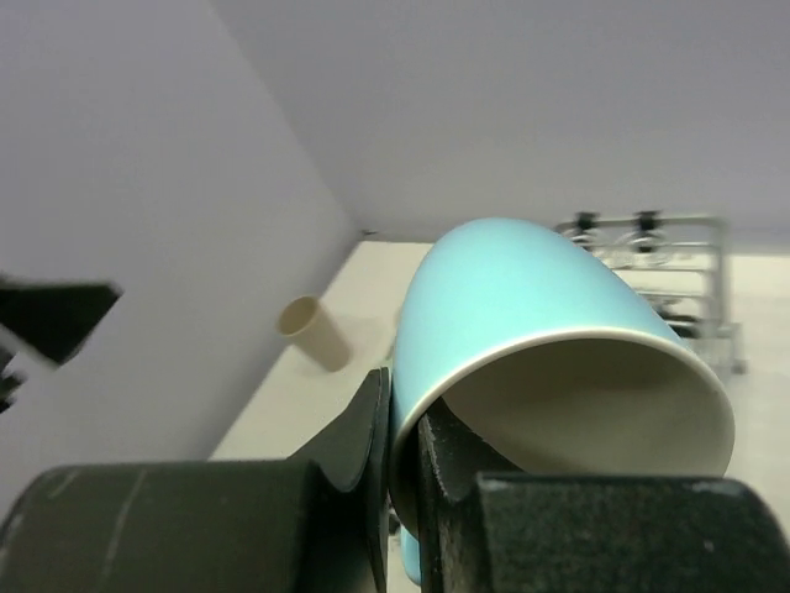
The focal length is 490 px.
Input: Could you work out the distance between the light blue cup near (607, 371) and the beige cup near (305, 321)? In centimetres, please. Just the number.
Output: 72.2
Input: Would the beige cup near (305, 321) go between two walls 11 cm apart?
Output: Yes.
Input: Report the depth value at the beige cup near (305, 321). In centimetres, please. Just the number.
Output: 83.6
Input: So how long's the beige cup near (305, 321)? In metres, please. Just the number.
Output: 0.142
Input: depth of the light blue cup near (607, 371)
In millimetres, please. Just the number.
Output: 154
